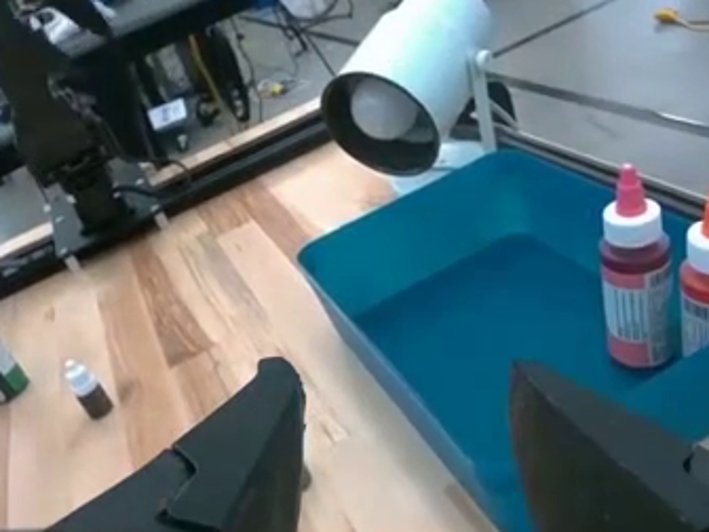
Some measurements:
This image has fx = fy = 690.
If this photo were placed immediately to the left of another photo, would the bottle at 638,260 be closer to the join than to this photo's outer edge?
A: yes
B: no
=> A
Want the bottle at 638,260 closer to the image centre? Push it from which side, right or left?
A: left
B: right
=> B
